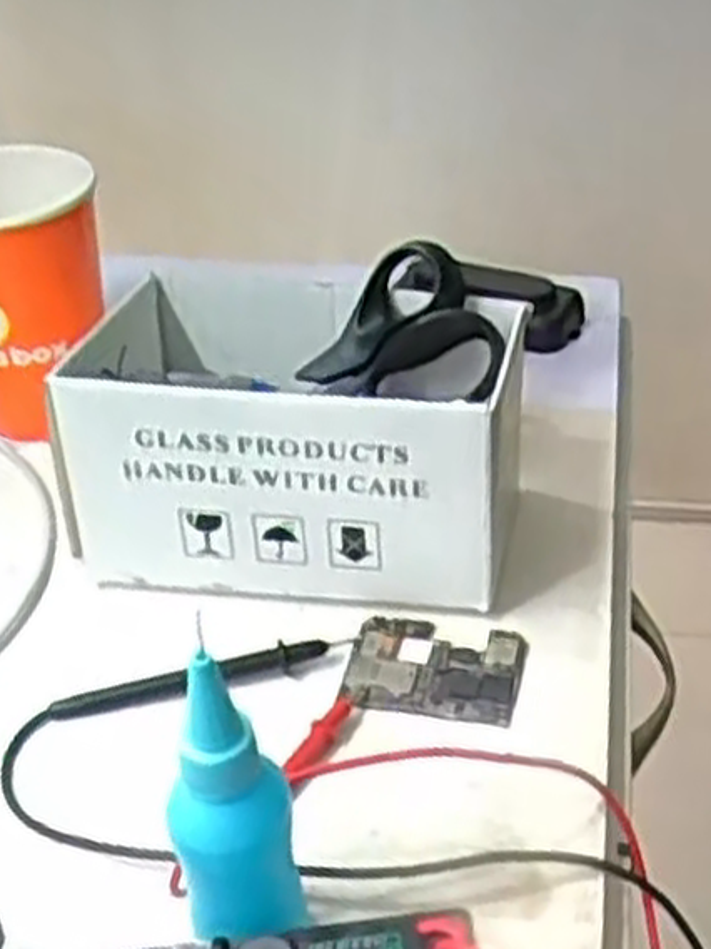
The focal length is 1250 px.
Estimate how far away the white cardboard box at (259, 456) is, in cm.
53.4
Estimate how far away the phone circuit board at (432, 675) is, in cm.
48.9
